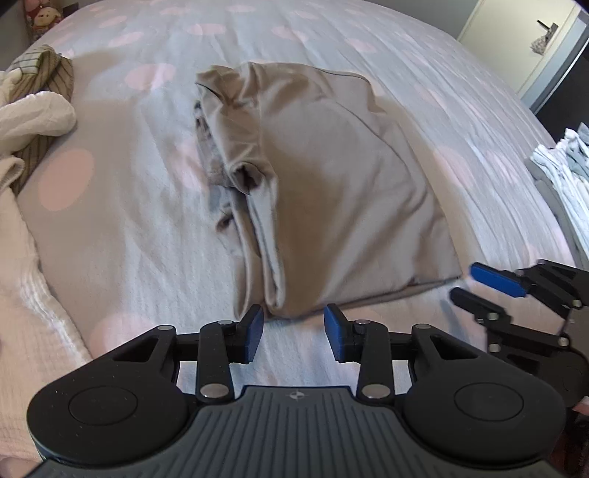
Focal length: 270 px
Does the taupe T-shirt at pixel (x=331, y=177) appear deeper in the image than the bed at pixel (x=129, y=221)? Yes
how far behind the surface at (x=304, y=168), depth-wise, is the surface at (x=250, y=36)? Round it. 13 cm
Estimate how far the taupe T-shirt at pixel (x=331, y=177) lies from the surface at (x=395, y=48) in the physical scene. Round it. 50 cm
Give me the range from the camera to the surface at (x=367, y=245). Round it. 21 cm
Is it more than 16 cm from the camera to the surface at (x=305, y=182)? Yes
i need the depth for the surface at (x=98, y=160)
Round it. 20 cm
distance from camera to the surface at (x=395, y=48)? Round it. 47 cm
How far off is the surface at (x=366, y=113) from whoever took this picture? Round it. 27 cm
